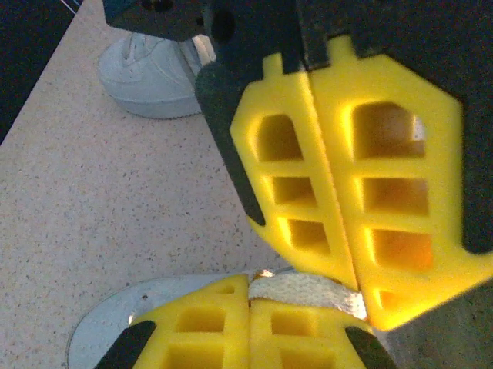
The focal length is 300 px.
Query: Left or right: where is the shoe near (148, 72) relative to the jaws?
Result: Looks like left.
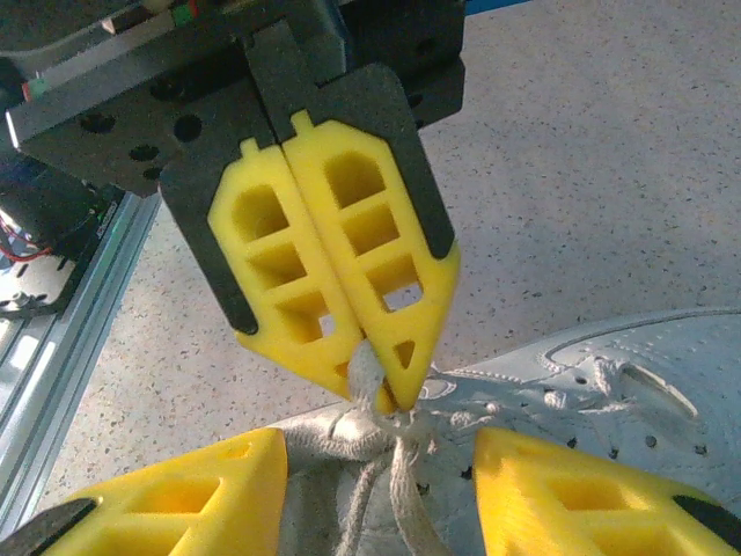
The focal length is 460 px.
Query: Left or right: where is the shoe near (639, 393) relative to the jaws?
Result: Looks like right.
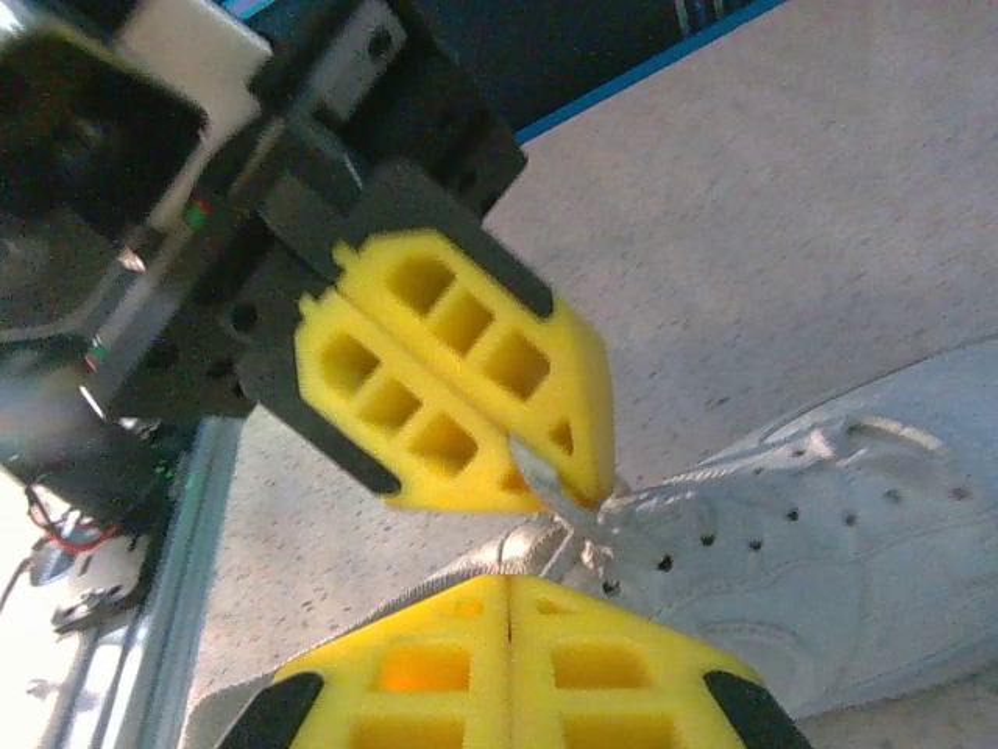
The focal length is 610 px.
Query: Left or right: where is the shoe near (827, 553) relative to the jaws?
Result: Looks like right.
